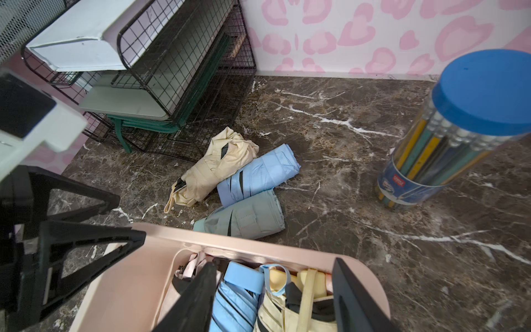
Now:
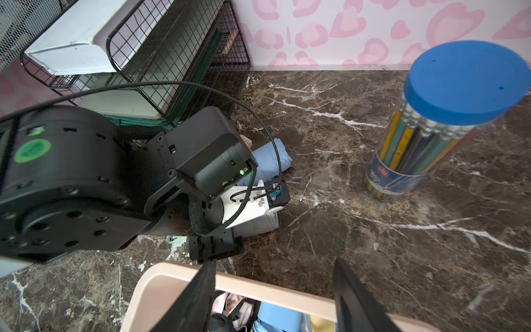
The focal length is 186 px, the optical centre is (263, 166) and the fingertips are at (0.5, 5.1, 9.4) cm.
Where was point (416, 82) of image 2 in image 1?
[450, 89]
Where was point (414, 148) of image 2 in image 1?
[438, 158]
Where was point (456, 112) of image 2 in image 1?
[493, 121]
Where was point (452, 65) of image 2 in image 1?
[486, 73]
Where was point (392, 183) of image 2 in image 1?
[408, 193]
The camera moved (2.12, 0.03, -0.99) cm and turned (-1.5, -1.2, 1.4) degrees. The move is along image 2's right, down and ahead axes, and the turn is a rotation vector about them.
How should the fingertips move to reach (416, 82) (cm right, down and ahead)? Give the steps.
Match in image 1: (450, 89)
Lens distortion: small
Corrected for the turn = (450, 89) rotated by (1.5, 1.2, -1.4) degrees = (458, 77)
Shift in x = 458 - 416 = 42 px
Pixels from centre = 458 - 263 = 195 px
Depth = (focal length * move right - pixels from centre * move ahead) / shift = (186 * 2.12 - 195 * (-0.99)) / 42 = (394.32 - (-193.05)) / 42 = 587.37 / 42 = 14.0 cm
Right of the camera ~ 11.6 cm
Down from the camera ~ -5.9 cm
Offset = (right, down, depth) - fingertips = (11.6, -5.9, 14.0) - (0.5, 5.1, 9.4) = (11.1, -11.0, 4.6) cm
Would closing now pinch that exact spot? no
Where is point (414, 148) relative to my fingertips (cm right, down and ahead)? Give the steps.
Match in image 1: (438, 158)
Lens distortion: small
Corrected for the turn = (438, 158) rotated by (1.5, 1.2, -1.4) degrees = (446, 148)
Shift in x = 446 - 414 = 32 px
Pixels from centre = 446 - 263 = 183 px
Depth = (focal length * move right - pixels from centre * move ahead) / shift = (186 * 2.12 - 183 * (-0.99)) / 32 = (394.32 - (-181.17)) / 32 = 575.49 / 32 = 18.0 cm
Right of the camera = (x - centre x) * depth / focal length = (414 - 263) * 18.0 / 186 = 14.6 cm
Down from the camera = (y - centre y) * depth / focal length = (148 - 166) * 18.0 / 186 = -1.7 cm
Offset = (right, down, depth) - fingertips = (14.6, -1.7, 18.0) - (0.5, 5.1, 9.4) = (14.1, -6.8, 8.6) cm
Would closing now pinch that exact spot? no
